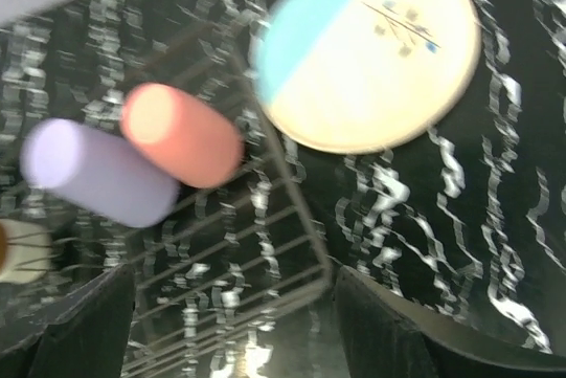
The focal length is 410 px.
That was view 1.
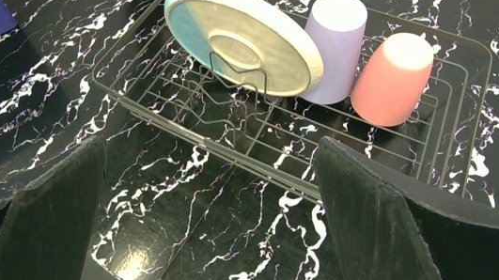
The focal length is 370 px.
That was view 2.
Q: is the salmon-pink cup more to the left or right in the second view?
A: Right.
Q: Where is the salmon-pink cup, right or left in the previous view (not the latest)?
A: Left.
